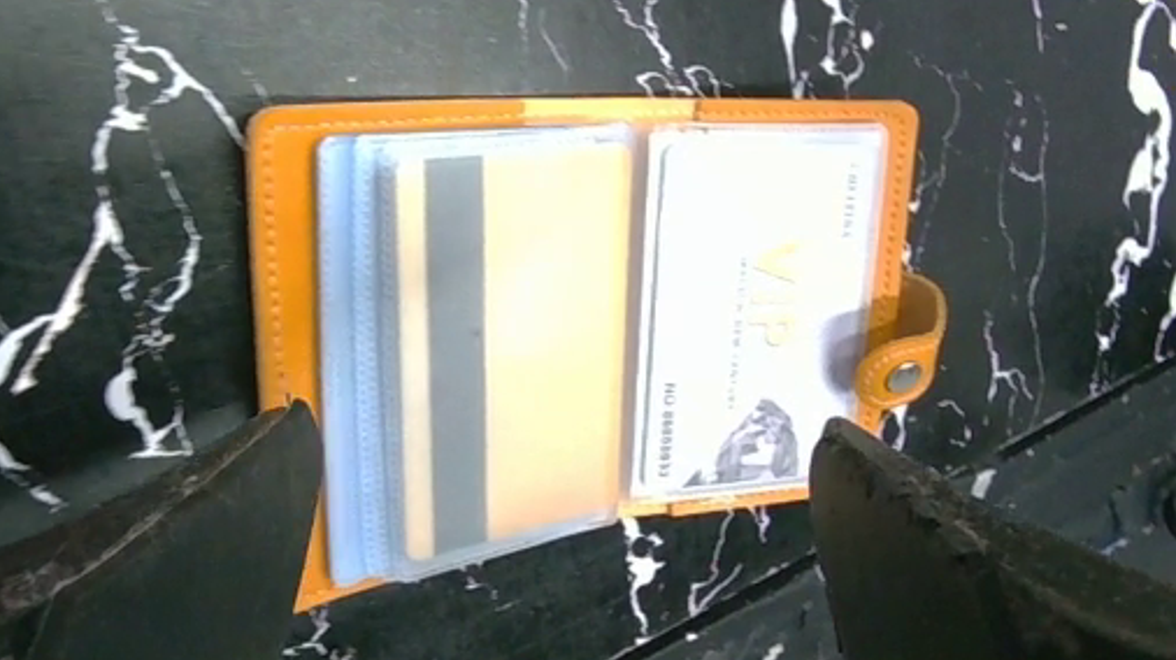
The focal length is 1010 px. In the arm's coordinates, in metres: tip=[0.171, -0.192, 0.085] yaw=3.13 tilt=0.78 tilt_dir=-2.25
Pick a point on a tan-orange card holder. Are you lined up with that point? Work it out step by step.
Tan-orange card holder: at (284, 131)
Where the gripper would land if it went straight down: (399, 323)
Offset right in the picture ≈ -0.019 m
Offset up in the picture ≈ 0.039 m
Picture right, in the arm's axes = (cos(yaw), sin(yaw)) = (cos(3.13), sin(3.13)) = (-1.000, 0.012)
Picture up, in the arm's axes = (-sin(yaw), cos(yaw)) = (-0.012, -1.000)
Move = offset right × picture right + offset up × picture up = -0.019 × (-1.000, 0.012) + 0.039 × (-0.012, -1.000) = (0.019, -0.039) m
New position = tip + move = (0.171, -0.192) + (0.019, -0.039) = (0.190, -0.231) m
Length of the move = √(0.019² + (-0.039)²) = 0.043 m
Lined up (within 0.02 m)? 0.043 ≥ 0.02, so no
